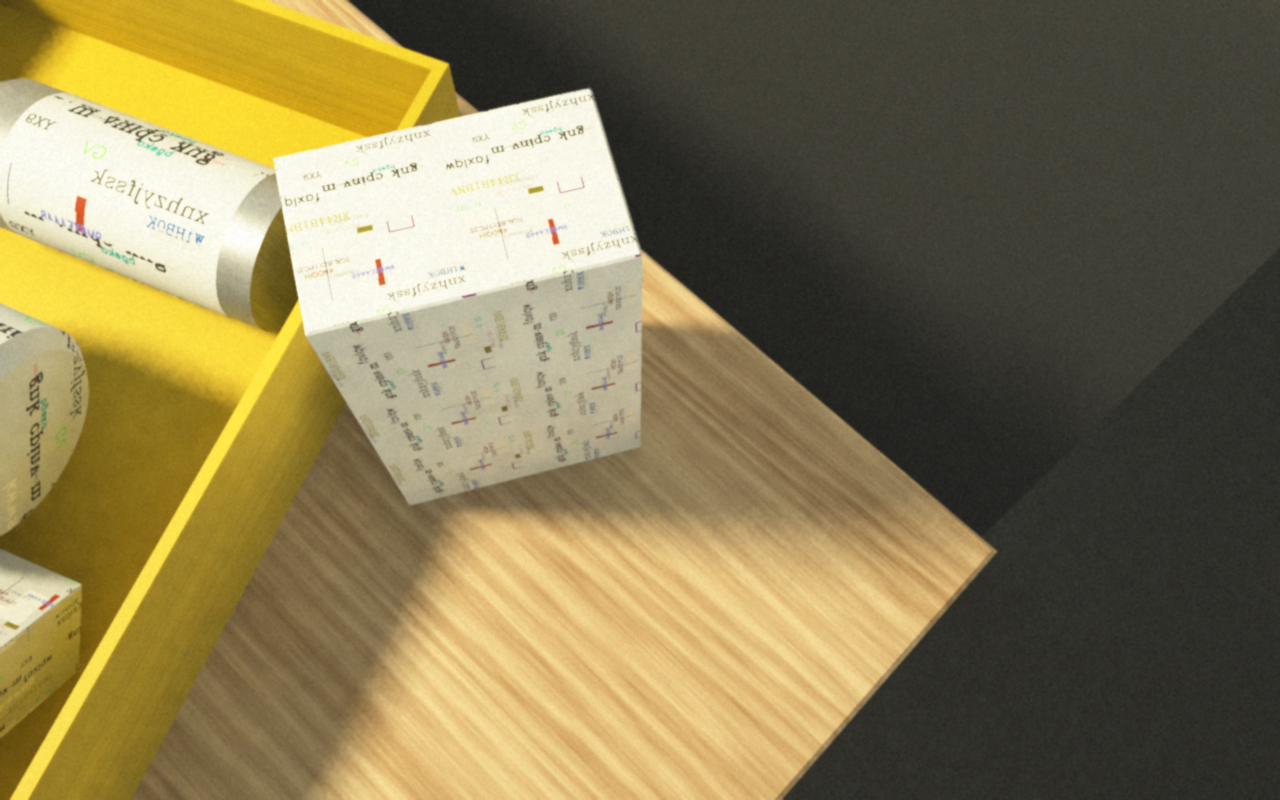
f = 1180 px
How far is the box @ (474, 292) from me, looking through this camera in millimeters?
roughly 333mm
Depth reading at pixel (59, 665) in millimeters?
roughly 437mm
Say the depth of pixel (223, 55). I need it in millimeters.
roughly 527mm
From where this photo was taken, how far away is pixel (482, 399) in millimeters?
roughly 401mm
